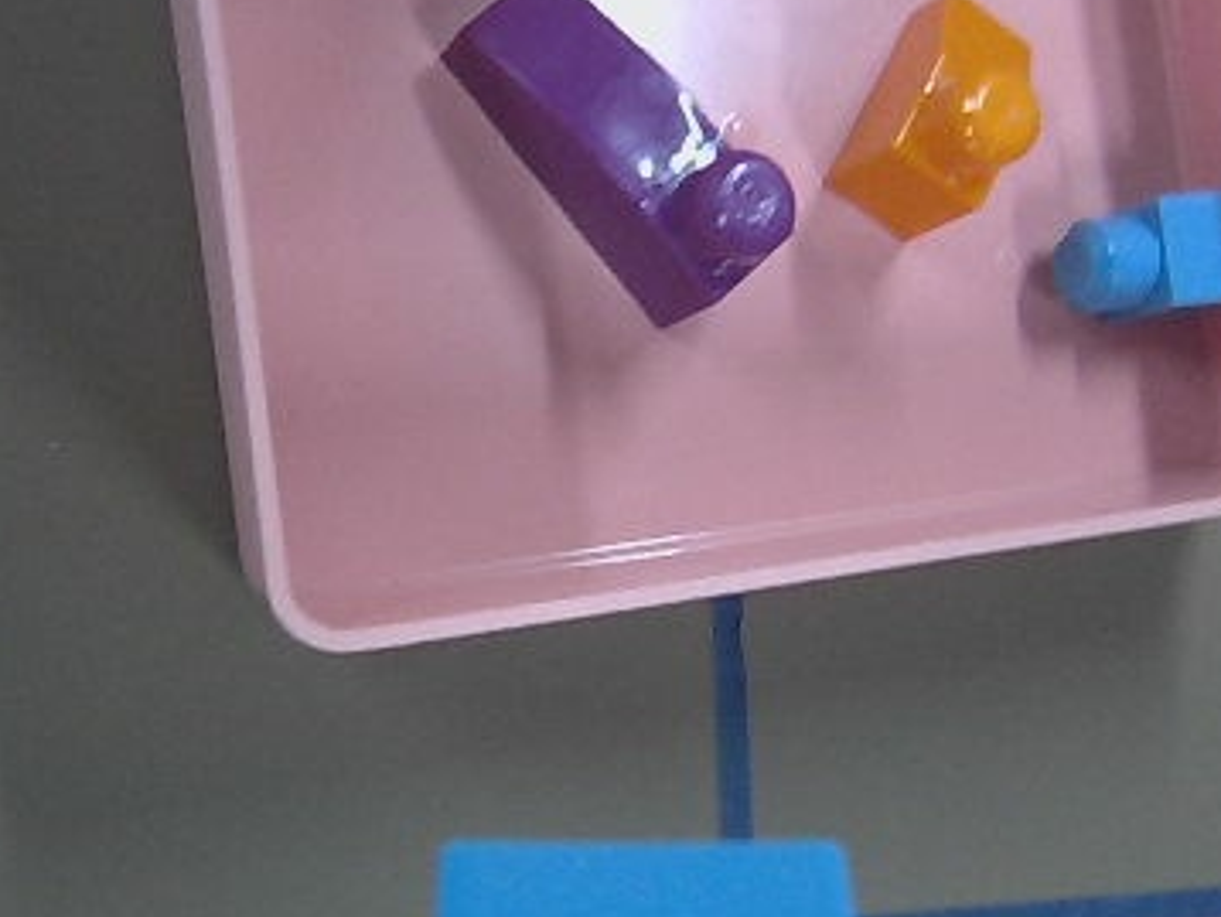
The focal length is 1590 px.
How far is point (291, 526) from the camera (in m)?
0.40
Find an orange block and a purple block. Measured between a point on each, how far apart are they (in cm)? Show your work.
Orange block: at (953, 114), depth ≈ 42.7 cm
Purple block: at (680, 209), depth ≈ 39.3 cm
Difference across the image ≈ 8.3 cm
Depth difference = 42.7 - 39.3 = 3.4 cm
Distance = √(difference across the image² + depth difference²) = √(8.3² + 3.4²) = 9.0 cm
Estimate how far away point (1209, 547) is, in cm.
48.9
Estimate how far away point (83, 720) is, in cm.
38.8
